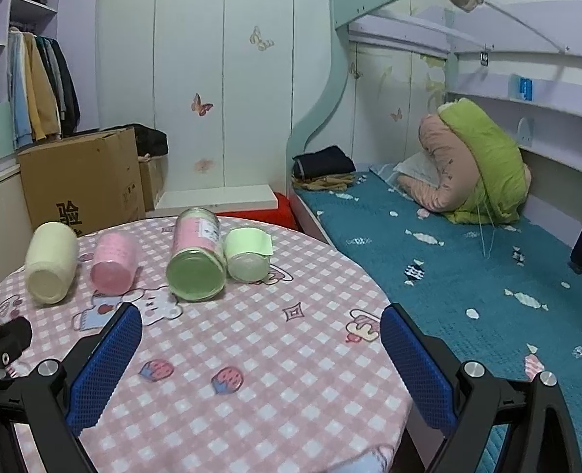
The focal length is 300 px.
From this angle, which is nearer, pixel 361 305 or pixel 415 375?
pixel 415 375

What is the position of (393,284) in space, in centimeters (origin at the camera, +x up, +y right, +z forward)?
(-14.3, 30.4, 85.3)

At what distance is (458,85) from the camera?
1665 mm

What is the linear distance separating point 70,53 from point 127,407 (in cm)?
179.7

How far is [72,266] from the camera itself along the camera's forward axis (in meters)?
0.320

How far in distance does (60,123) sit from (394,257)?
1.590 m

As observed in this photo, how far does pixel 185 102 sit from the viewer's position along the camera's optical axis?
148.7 cm

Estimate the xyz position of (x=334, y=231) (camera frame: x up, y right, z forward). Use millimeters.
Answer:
(17, 167, 1166)

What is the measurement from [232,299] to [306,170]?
1271mm

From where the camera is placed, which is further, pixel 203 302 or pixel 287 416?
pixel 203 302

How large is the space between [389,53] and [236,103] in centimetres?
101.4

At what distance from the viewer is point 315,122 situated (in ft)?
5.510

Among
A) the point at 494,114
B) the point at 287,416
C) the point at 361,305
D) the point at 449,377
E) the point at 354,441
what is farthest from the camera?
the point at 494,114

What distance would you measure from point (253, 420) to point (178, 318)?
149mm

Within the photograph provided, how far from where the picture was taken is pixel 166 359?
0.251m

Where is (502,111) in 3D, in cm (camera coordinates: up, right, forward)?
(69.1, 125.9, 133.7)

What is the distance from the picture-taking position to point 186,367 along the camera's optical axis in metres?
0.245

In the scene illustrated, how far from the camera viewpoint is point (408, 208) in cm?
140.3

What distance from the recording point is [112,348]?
81 mm

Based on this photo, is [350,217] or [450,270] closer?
[450,270]

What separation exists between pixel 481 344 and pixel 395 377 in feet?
1.779

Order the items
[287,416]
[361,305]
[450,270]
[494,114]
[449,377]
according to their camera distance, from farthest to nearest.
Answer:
1. [494,114]
2. [450,270]
3. [361,305]
4. [287,416]
5. [449,377]

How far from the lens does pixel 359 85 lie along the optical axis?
1.647 meters
